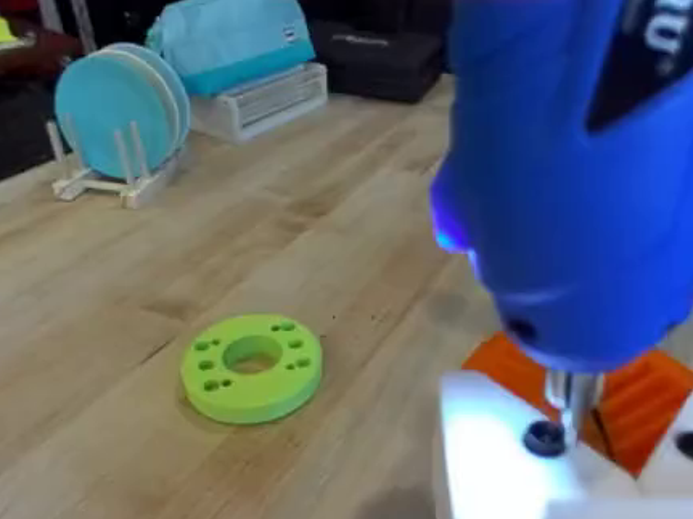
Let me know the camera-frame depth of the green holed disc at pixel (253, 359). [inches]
around 16.1 in
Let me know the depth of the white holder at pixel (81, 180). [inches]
around 23.1 in
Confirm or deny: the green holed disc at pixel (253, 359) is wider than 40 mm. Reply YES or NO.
YES
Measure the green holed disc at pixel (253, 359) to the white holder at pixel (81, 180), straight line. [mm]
around 328 mm
